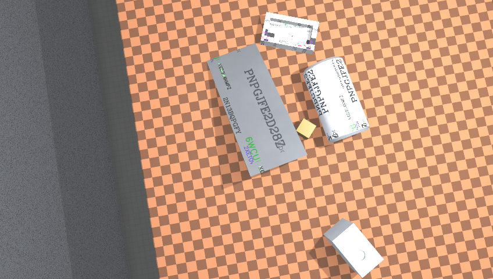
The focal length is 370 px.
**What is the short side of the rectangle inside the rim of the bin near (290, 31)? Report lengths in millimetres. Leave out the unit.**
32

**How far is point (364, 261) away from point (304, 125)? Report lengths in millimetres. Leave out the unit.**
219

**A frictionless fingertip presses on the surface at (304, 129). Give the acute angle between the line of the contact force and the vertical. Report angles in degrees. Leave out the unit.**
0

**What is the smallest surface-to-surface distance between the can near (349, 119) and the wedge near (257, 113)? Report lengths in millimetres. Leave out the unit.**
46

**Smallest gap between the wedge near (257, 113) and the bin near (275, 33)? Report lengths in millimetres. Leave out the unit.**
7

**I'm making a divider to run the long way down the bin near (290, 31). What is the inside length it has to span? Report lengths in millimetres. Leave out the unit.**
72

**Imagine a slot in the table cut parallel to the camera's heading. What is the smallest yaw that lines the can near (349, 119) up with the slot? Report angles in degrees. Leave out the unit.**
20

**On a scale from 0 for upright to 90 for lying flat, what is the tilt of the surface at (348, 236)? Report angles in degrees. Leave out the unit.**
90

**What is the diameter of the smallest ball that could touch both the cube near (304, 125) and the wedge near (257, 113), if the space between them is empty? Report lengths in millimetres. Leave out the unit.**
6

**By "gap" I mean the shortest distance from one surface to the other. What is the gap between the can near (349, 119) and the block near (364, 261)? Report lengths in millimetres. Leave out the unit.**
121

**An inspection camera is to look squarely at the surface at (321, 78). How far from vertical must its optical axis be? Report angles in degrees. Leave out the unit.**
29

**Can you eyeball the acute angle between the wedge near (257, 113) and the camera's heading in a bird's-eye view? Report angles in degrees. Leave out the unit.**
20

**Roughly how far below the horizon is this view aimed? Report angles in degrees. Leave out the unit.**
85

